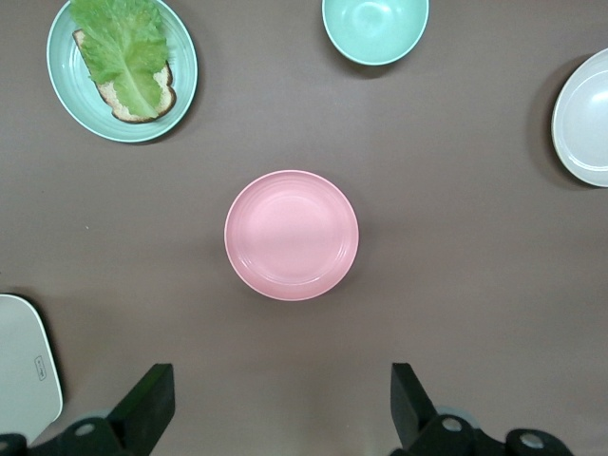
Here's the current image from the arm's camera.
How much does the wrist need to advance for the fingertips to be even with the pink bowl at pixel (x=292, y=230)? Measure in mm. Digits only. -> 406
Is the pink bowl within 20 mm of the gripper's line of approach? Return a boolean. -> False
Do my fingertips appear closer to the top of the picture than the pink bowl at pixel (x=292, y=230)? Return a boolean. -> False
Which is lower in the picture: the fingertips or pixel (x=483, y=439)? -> Pixel (x=483, y=439)
